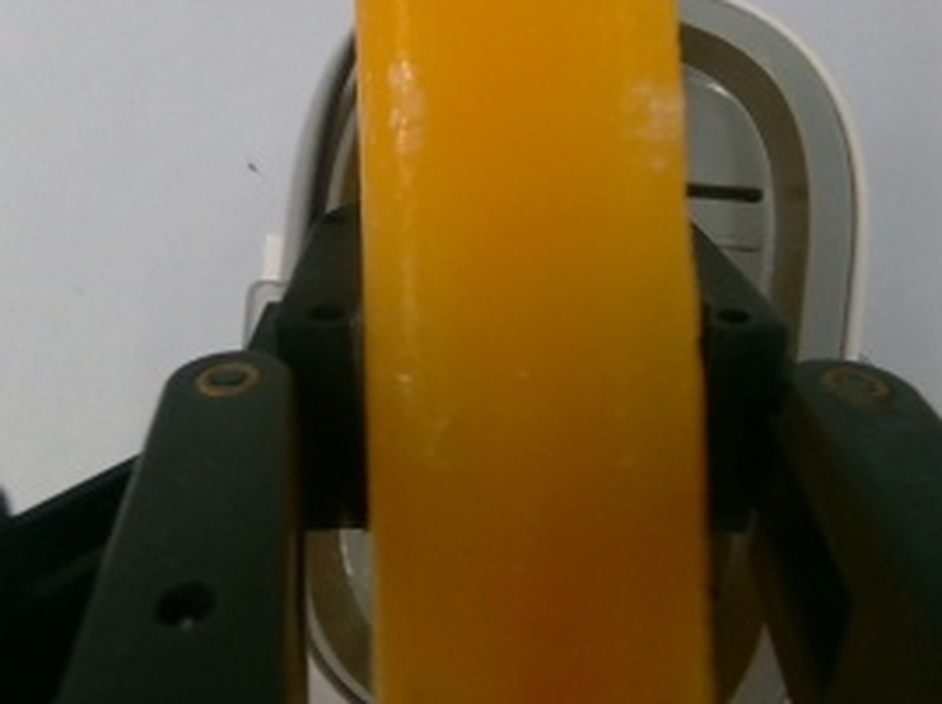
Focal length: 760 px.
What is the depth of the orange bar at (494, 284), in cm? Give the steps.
Physical span ≈ 3.3 cm
Edges: (367, 288), (692, 278)
Apparent span = sqrt((692 - 367)^2 + (288 - 278)^2) = 325 px
Distance = focal length * physical span / apparent span = 760 * 3.3 / 325 = 7.7 cm
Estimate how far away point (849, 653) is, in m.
0.060
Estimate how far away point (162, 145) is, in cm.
18.2
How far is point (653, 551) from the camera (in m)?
0.075
